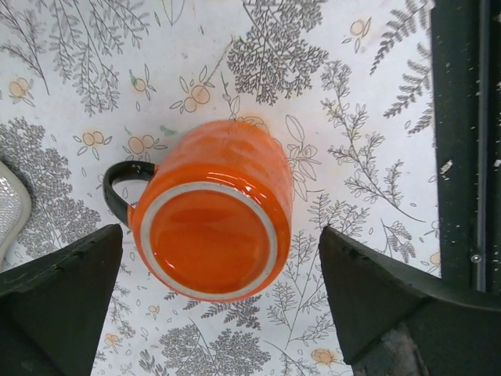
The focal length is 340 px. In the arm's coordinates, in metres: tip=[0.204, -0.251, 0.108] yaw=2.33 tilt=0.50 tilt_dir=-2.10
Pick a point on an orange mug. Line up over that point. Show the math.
Orange mug: at (208, 219)
Where the gripper would land: (223, 219)
Gap right in the image ~ -0.006 m
Gap up in the image ~ -0.001 m
Image right, in the arm's axes = (cos(yaw), sin(yaw)) = (cos(2.33), sin(2.33)) = (-0.688, 0.725)
Image up, in the arm's axes = (-sin(yaw), cos(yaw)) = (-0.725, -0.688)
Move = gap right * image right + gap up * image up = -0.006 * (-0.688, 0.725) + (-0.001) * (-0.725, -0.688) = (0.005, -0.004) m
Target = tip + move = (0.204, -0.251) + (0.005, -0.004) = (0.209, -0.255) m
Distance to move = sqrt(0.005**2 + (-0.004)**2) = 0.006 m
Lined up before moving (within 0.02 m)? 0.006 < 0.02, so yes
